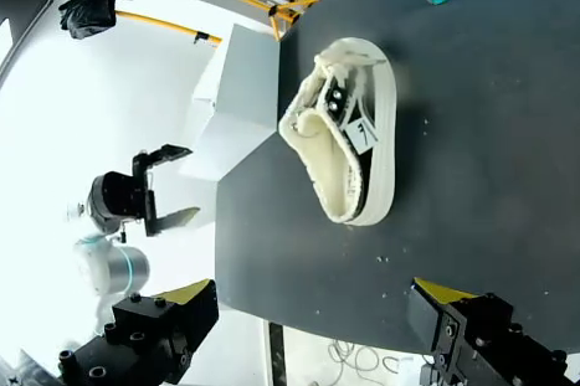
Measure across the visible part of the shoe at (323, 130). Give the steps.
Physical span ≈ 13.6 cm
Edges: (278, 130), (394, 132)
Span in the image = sqrt((394 - 278)^2 + (132 - 130)^2) = 116 px
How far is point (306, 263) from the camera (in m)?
0.397
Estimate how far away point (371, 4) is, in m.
0.353
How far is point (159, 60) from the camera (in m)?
1.520
